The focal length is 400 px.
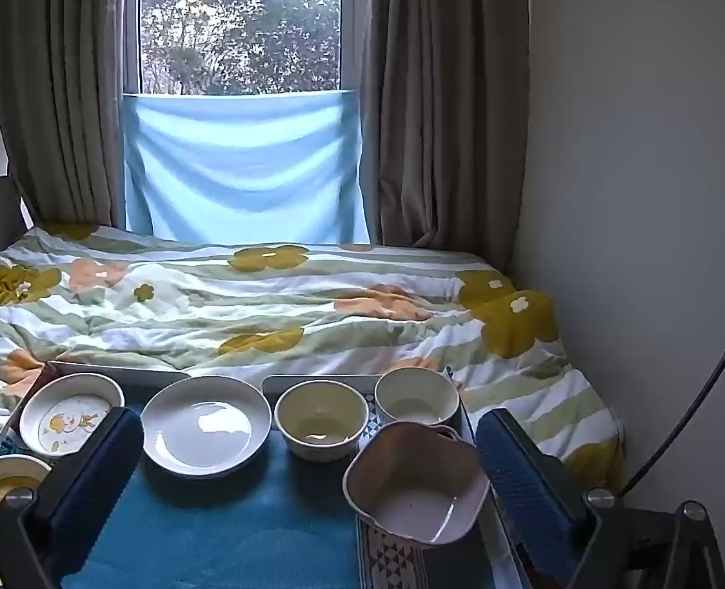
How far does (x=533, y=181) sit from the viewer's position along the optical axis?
1379 millimetres

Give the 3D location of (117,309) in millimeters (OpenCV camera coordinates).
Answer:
(-717, 45, 1007)

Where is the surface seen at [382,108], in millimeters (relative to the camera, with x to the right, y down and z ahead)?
(91, -694, 1374)

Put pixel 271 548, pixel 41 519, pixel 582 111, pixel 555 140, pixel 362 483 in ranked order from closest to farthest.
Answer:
pixel 41 519
pixel 271 548
pixel 362 483
pixel 582 111
pixel 555 140

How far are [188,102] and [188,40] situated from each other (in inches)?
10.95

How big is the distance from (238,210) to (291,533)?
4.738 ft

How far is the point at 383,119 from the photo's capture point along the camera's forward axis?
1401 mm

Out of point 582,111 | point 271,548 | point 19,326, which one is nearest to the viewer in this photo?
point 271,548

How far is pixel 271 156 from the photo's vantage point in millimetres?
1528

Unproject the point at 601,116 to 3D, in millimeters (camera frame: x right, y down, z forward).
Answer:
(734, -522, 939)

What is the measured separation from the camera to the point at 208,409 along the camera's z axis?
1.691 ft

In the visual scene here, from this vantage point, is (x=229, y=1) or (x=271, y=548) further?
(x=229, y=1)

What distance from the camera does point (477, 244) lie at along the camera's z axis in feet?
5.28

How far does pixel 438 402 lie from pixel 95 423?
0.50m

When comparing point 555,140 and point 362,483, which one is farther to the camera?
point 555,140

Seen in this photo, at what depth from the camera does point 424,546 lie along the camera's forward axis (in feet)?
1.11

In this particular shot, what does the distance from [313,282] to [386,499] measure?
0.85 meters

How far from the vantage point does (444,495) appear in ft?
1.40

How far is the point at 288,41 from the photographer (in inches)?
52.88

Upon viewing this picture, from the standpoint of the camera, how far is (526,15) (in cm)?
116.6

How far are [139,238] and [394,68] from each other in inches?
47.90

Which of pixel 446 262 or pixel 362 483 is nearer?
pixel 362 483

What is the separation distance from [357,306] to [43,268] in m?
1.11
